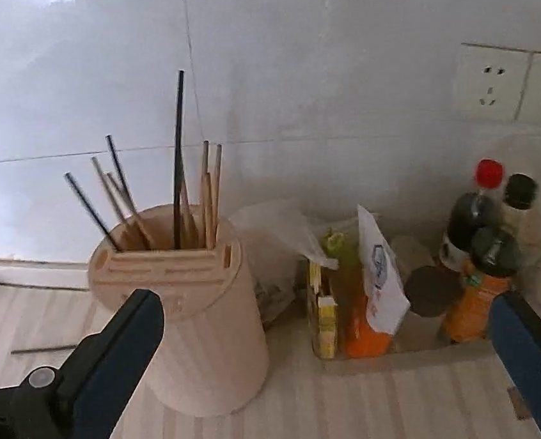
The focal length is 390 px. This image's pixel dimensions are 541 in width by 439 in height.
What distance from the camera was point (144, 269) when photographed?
36.3 centimetres

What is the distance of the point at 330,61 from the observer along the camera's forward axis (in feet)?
1.203

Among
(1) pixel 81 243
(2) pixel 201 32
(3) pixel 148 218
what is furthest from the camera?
(1) pixel 81 243

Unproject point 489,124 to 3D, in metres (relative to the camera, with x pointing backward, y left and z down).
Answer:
(-0.413, -0.262, -0.111)

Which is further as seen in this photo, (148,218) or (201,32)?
(148,218)

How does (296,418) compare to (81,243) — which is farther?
(81,243)

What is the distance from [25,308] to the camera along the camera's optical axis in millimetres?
589

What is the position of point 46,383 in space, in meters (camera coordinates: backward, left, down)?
(-0.074, 0.052, 0.038)

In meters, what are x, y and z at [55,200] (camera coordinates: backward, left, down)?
(-0.490, 0.301, -0.019)

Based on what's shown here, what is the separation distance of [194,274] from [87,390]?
0.283 metres

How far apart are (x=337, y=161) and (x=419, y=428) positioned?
1.137 ft

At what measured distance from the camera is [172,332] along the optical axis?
1.089 feet

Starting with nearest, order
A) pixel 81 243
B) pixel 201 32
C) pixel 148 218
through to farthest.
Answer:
1. pixel 201 32
2. pixel 148 218
3. pixel 81 243

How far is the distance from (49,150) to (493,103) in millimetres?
545

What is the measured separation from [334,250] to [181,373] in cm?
21.4

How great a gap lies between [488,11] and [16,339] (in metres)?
0.805

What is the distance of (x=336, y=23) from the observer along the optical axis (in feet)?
1.112

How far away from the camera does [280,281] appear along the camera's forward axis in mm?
521

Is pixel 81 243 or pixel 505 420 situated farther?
pixel 81 243

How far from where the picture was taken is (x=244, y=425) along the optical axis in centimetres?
44.4

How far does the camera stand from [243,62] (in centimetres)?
37.0

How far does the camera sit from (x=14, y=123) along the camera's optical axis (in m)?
0.407
